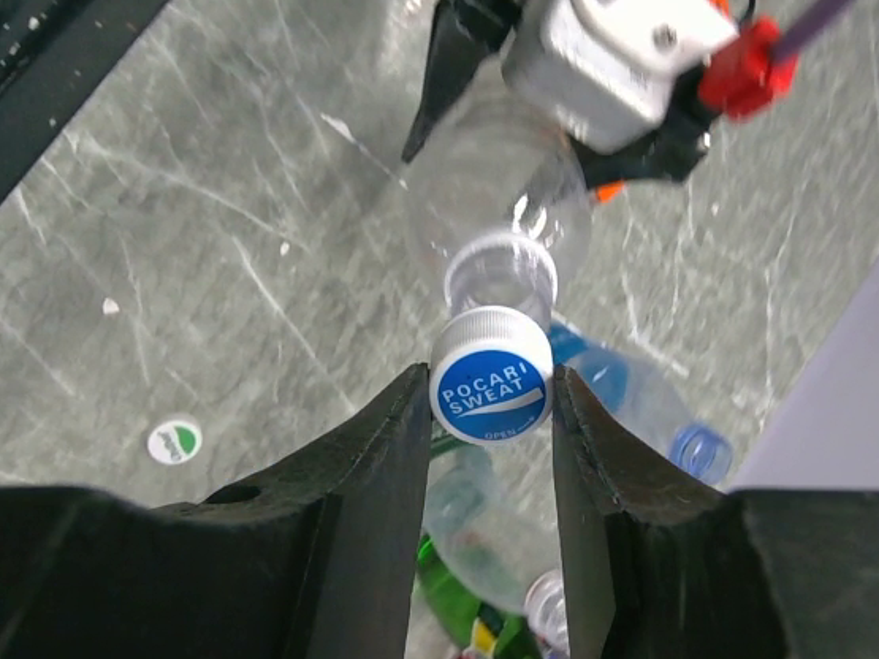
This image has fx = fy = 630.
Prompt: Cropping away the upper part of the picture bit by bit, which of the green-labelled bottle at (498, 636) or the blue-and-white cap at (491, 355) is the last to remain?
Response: The green-labelled bottle.

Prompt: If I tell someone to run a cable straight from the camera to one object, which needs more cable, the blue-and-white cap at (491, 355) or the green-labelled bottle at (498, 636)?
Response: The green-labelled bottle.

